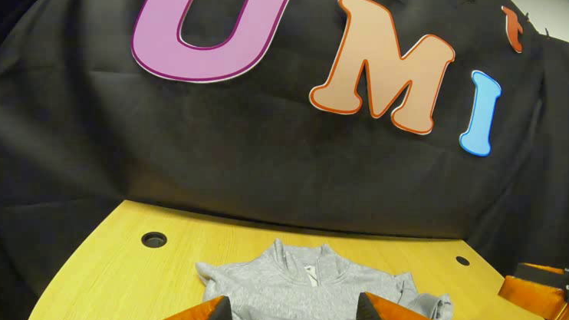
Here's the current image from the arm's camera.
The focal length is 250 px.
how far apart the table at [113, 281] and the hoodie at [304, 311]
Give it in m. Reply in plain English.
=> Straight-line distance, the table at [113, 281] to the hoodie at [304, 311]: 0.310 metres.
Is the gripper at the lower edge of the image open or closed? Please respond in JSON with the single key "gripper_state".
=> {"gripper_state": "open"}
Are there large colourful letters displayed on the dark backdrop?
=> Yes, large colourful letters are displayed on the dark backdrop.
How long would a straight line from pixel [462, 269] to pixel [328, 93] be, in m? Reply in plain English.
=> Pixel [328, 93] lies at a distance from pixel [462, 269] of about 0.611 metres.
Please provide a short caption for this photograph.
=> A robot gripper is positioned before a grey garment lying on a wooden table, with a black cloth backdrop behind it.
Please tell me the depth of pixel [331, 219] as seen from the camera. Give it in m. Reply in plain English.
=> The z-distance from the camera to pixel [331, 219] is 0.537 metres.
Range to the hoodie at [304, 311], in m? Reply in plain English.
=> The hoodie at [304, 311] sits 0.297 metres from the camera.
